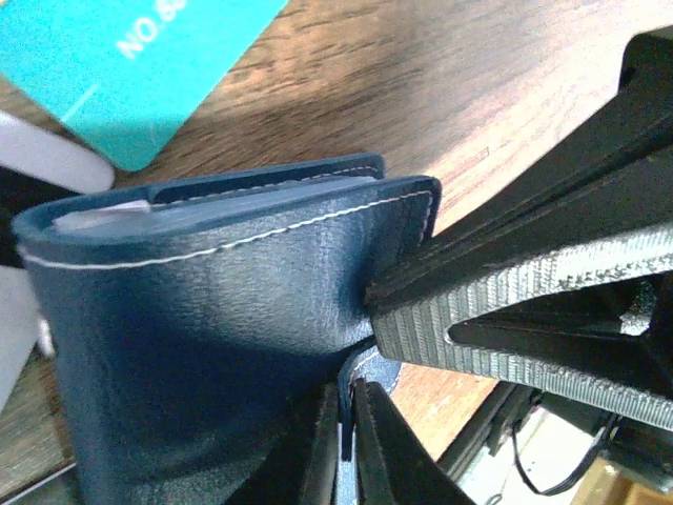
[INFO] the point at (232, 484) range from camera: 8.4 cm
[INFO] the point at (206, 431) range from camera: 7.2 cm
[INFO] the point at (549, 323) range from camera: 8.8 cm
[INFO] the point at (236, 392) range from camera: 7.3 cm
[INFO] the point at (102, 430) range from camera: 6.2 cm
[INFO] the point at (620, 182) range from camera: 6.3 cm
